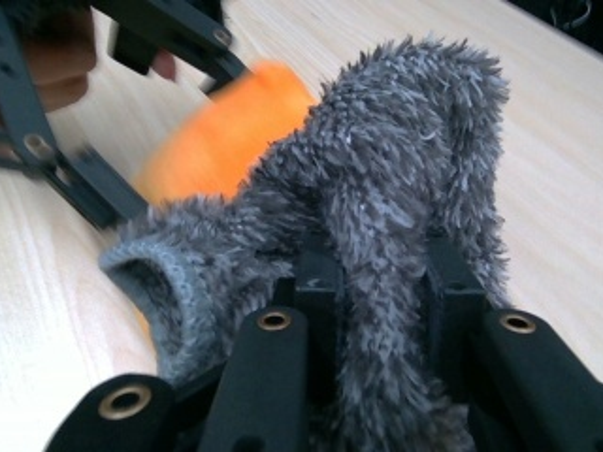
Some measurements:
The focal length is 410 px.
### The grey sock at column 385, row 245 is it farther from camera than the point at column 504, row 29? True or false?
false

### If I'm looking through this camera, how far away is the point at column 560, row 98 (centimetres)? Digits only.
36.4

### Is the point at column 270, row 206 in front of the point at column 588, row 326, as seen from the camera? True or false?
true

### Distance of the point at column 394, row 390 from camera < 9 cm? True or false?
true

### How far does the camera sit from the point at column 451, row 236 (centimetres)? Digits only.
9.3

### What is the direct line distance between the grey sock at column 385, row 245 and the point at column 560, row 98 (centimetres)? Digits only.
38.2

